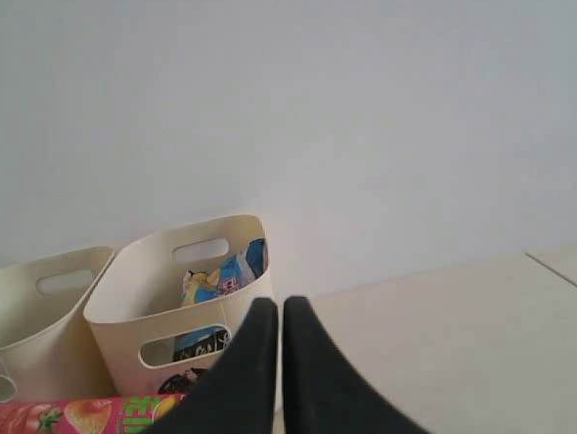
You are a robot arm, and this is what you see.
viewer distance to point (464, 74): 60.3 cm
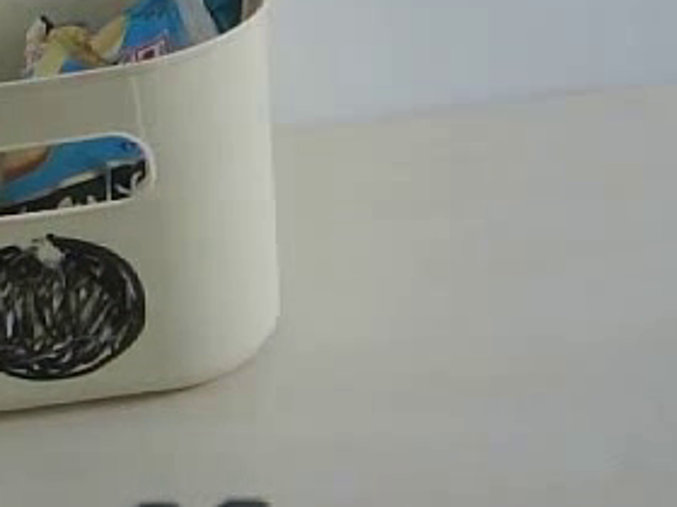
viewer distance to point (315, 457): 43.0 cm
